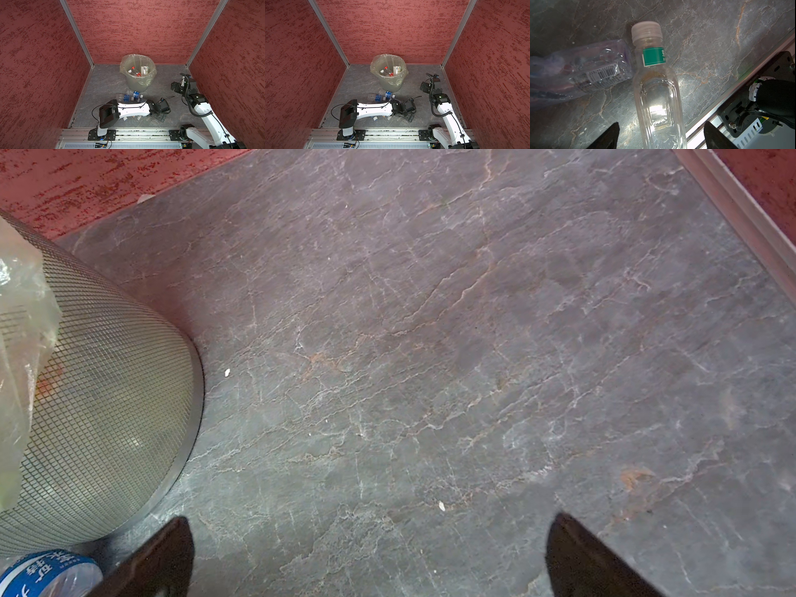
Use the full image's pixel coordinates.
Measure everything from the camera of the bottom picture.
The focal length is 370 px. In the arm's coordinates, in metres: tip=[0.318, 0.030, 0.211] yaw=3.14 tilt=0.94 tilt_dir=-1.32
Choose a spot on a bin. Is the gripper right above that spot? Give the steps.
Bin: at (93, 408)
Spot straight below the gripper: (448, 518)
Gap right in the image ≈ -0.229 m
Gap up in the image ≈ 0.070 m
Image right, in the arm's axes = (cos(yaw), sin(yaw)) = (cos(3.14), sin(3.14)) = (-1.000, 0.002)
Image up, in the arm's axes = (-sin(yaw), cos(yaw)) = (-0.002, -1.000)
Move = gap right * image right + gap up * image up = -0.229 * (-1.000, 0.002) + 0.070 * (-0.002, -1.000) = (0.229, -0.070) m
Goal = tip + move = (0.318, 0.030) + (0.229, -0.070) = (0.547, -0.040) m
Length of the move = sqrt(0.229^2 + (-0.070)^2) = 0.239 m
Lined up (within 0.02 m)? 0.239 >= 0.02, so no
